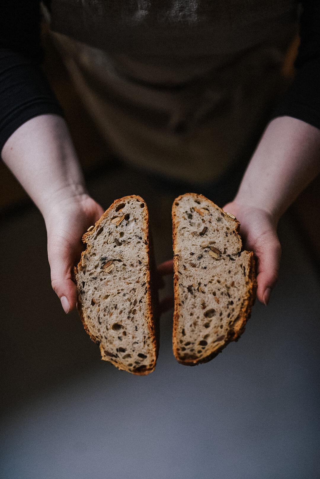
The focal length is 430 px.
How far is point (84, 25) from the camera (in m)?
0.467
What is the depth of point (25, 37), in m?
0.495
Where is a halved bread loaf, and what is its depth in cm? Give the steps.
Location: (120, 287)
Edge pixels: (114, 201), (127, 370)
Size in the image = sqrt((127 - 114)^2 + (370 - 201)^2) = 169 px
Physical size: about 17.5 cm
Distance from the camera = focal length * physical size / size in the image = 430 * 17.5 / 169 = 44.5 cm
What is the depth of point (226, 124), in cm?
60.8
